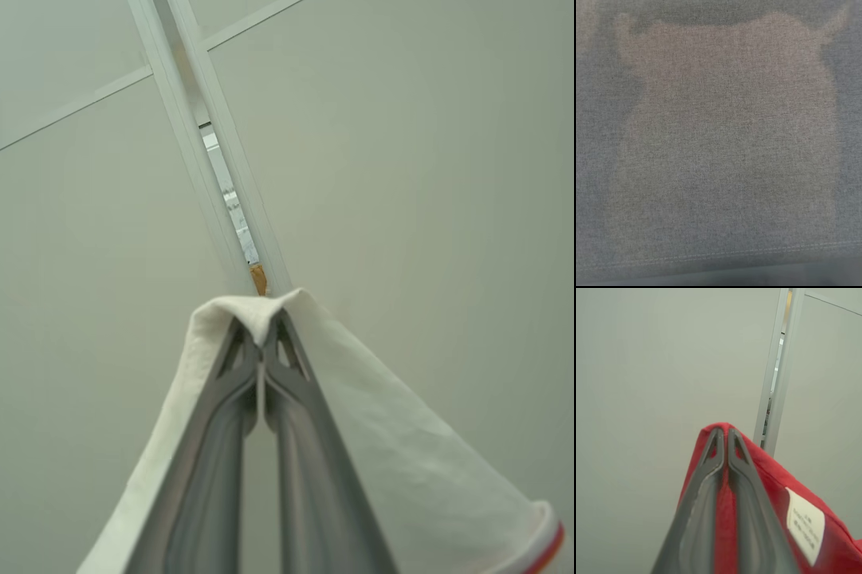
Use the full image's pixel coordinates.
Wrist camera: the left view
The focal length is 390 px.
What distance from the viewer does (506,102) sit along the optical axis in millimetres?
529

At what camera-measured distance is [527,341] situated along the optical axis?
1.777ft

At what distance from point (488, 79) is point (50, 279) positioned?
2.292 feet

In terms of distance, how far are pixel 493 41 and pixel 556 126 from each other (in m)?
0.138

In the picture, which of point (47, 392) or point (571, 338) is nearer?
point (571, 338)

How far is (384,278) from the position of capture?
556 millimetres

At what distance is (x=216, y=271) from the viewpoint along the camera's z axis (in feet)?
1.894

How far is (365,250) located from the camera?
55.7 centimetres

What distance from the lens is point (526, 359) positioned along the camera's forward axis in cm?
54.2

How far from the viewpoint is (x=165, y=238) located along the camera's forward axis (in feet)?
1.910

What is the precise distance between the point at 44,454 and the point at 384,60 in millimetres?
791

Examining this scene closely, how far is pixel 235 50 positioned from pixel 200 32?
5.6 centimetres

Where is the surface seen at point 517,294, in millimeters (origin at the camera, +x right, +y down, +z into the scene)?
(302, 9, 542)

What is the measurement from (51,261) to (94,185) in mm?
142

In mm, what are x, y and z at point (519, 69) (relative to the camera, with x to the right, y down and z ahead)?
(302, -282, 525)

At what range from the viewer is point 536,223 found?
535 millimetres

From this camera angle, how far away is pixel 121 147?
0.578 m

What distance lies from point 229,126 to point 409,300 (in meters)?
0.354

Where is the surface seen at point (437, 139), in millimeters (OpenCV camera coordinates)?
(200, -197, 540)

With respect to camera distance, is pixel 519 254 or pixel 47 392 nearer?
pixel 519 254

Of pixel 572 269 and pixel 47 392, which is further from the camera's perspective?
pixel 47 392
